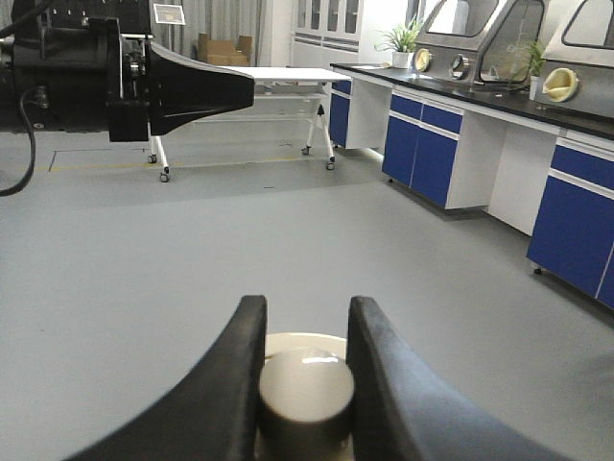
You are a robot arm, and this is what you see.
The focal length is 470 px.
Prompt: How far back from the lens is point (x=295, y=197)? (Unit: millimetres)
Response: Roughly 3153 mm.

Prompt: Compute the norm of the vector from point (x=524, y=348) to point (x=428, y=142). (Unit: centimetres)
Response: I get 153.7 cm.

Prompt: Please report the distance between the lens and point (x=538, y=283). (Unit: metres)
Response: Roughly 2.258 m from the viewpoint.

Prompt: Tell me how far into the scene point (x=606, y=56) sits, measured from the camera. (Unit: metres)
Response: I'd estimate 2.037 m.

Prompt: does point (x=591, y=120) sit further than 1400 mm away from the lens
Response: Yes

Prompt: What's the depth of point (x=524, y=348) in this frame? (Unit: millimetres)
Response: The depth is 1782 mm.

